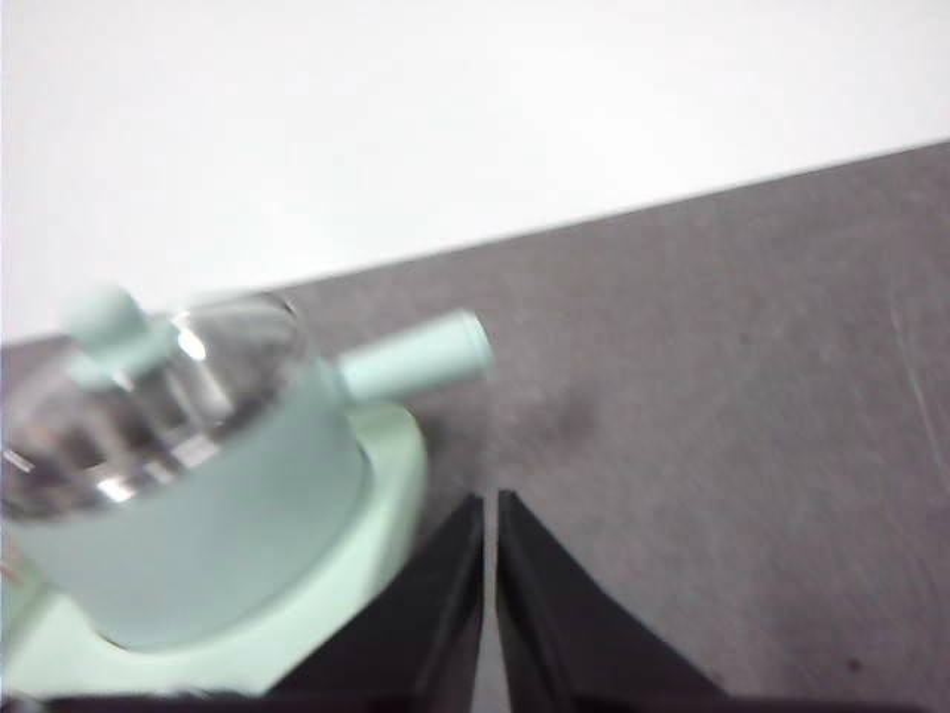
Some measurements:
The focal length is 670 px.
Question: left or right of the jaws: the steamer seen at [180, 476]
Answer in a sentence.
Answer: The steamer seen at [180, 476] is positioned to the gripper's left.

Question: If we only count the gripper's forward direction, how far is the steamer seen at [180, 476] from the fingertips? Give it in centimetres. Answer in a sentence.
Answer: Along the gripper's pointing direction, the steamer seen at [180, 476] lies ahead of the fingertips by 12.3 centimetres.

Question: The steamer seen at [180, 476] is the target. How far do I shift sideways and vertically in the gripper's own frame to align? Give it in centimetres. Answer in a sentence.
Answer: It's 12.0 centimetres left and 6.6 centimetres down in the gripper's frame.

